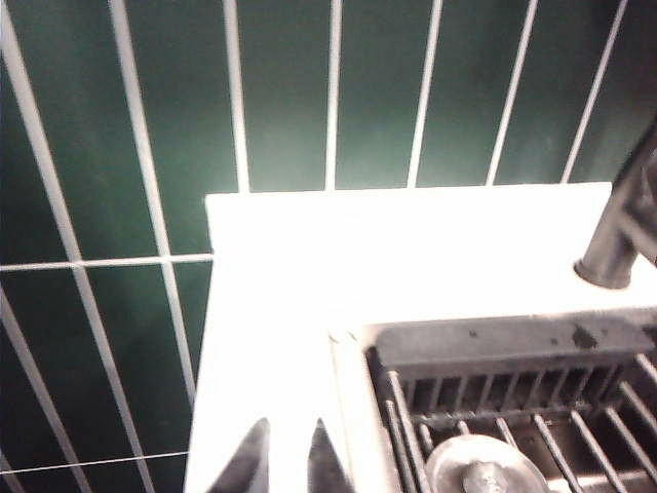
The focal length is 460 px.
Pushing the faucet at pixel (626,231) leftward: does that bring it nearer the image centre? Yes.
To move the round metal drain cover at pixel (468,462) off the picture by the shortest route, should it be slid right or left? Right.
